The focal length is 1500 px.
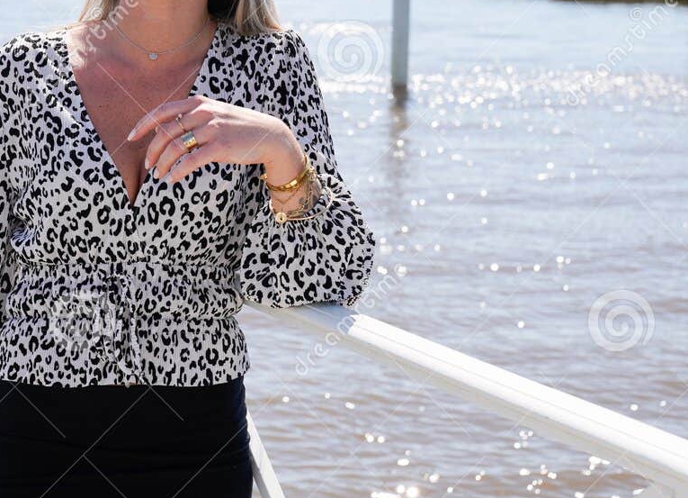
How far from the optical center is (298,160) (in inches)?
76.8

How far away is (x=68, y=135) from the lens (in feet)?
6.57

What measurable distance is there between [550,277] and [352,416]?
3.03 metres

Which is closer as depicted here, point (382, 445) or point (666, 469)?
point (666, 469)

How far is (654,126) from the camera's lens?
16.1 m

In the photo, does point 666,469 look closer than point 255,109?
Yes

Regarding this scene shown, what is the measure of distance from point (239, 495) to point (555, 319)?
6.26m

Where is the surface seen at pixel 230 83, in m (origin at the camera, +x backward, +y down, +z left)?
(-2.08, -0.23, 0.16)

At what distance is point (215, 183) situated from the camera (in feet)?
6.54

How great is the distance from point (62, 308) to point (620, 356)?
5.87 metres

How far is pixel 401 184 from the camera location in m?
12.5

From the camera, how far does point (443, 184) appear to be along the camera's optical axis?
1246 cm

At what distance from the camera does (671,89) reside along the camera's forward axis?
19148 millimetres

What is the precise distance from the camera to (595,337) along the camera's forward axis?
784 cm

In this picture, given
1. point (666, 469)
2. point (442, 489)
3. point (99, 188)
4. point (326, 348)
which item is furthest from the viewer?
point (326, 348)

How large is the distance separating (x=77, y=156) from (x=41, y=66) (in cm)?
15

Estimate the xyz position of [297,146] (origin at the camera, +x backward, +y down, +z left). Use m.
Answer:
(-1.95, -0.13, 0.06)

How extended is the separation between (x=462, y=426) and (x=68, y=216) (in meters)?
4.55

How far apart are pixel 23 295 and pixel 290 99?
46 centimetres

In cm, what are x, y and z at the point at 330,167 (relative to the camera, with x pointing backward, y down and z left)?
(-207, -11, 2)

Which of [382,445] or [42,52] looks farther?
[382,445]

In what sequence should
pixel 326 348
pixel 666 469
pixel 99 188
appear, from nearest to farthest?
pixel 666 469
pixel 99 188
pixel 326 348

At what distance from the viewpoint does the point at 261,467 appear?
2357mm
